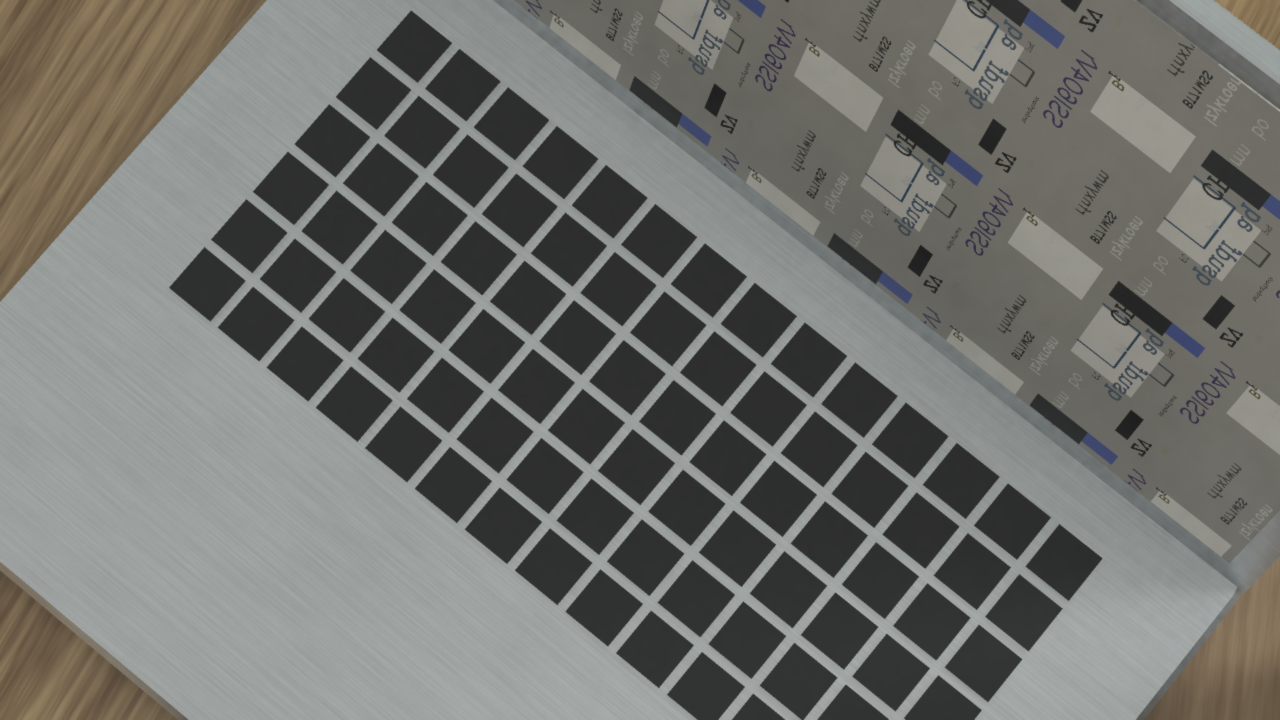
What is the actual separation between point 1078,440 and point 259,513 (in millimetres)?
239

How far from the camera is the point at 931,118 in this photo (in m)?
0.878

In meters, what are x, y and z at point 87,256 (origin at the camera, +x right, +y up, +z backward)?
(-0.164, 0.031, -0.968)

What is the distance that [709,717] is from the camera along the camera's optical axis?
36.98 inches

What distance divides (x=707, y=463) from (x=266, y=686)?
0.143m

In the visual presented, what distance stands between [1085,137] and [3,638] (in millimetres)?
352

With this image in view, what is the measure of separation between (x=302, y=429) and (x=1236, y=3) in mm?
1157

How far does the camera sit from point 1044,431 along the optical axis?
95.6 cm

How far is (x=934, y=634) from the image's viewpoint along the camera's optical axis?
3.099 ft

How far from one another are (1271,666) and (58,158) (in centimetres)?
39.2

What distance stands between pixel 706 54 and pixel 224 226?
155 mm

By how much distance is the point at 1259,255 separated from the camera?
2.712ft

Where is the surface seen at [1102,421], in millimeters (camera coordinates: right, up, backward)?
(132, -18, -931)

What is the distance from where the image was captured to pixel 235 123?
97.7cm

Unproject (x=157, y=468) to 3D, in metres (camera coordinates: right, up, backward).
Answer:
(-0.141, -0.032, -0.955)

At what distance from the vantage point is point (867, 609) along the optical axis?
0.947 meters

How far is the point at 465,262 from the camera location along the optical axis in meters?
0.967

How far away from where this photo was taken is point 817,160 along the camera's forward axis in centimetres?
93.0
